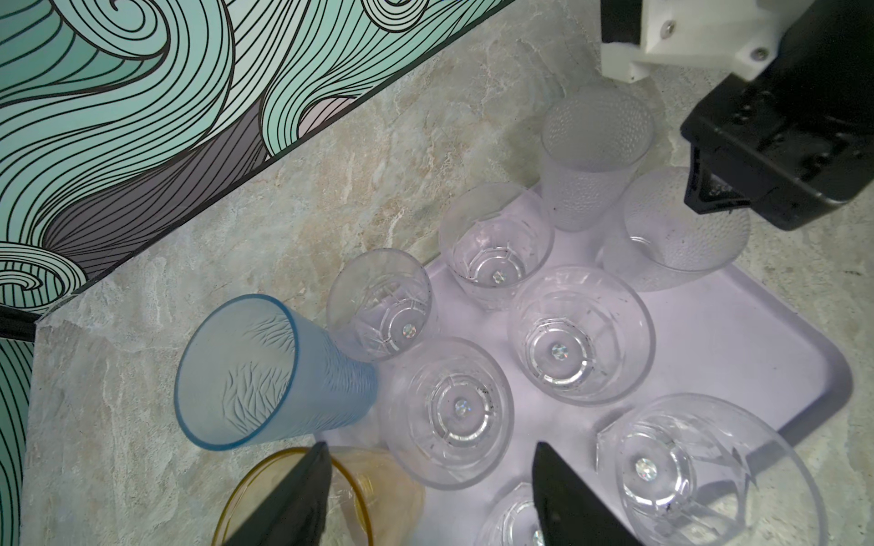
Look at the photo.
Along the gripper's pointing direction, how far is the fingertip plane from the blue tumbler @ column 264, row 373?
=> 127 millimeters
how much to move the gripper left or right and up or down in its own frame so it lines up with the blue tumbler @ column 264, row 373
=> 129 millimeters to the left; 83 millimeters down
